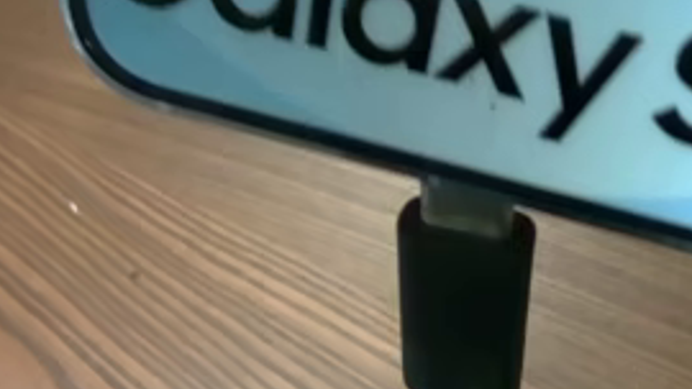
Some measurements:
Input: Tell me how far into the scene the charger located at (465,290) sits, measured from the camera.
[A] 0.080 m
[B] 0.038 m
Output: A
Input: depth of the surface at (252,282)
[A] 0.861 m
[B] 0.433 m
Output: B
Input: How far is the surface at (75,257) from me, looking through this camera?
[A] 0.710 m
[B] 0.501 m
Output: B
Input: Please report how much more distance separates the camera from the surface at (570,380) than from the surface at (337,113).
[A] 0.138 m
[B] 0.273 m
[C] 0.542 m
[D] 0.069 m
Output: B
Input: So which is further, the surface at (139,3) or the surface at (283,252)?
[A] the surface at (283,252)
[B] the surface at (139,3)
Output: A
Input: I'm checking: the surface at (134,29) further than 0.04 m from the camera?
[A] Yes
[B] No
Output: A
